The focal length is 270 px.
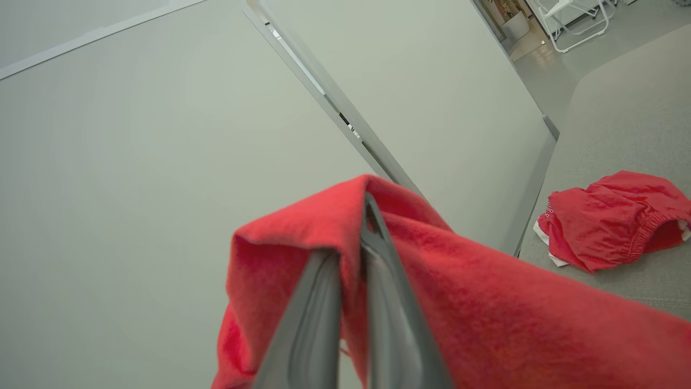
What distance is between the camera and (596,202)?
406 millimetres

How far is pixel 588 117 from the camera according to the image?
0.778 metres

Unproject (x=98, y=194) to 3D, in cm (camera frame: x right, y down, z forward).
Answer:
(-41.9, 1.5, 42.8)

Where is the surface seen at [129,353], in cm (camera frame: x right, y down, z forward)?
(-35.2, 27.4, 40.4)

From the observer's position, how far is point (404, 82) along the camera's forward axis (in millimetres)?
858

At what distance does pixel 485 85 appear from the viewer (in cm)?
106.4

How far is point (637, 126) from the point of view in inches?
23.28

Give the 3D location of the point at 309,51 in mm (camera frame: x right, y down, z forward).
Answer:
(-97, -366, 709)

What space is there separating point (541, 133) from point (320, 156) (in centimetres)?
111.4

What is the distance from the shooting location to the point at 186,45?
0.551 m

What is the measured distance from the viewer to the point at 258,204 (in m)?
0.561

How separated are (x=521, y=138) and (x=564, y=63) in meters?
1.963

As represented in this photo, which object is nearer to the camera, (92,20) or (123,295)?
(123,295)

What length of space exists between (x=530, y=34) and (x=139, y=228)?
5.025 metres

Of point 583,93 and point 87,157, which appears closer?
point 87,157

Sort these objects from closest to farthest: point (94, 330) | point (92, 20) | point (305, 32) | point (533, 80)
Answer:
point (94, 330), point (92, 20), point (305, 32), point (533, 80)

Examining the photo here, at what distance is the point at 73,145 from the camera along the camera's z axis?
1.388 feet

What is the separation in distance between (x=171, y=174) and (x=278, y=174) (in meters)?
0.206

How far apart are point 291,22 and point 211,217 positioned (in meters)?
0.554

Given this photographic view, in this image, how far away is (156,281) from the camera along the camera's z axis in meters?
0.443

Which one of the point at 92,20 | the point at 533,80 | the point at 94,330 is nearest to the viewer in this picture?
the point at 94,330

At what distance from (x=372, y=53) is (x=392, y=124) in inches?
9.33
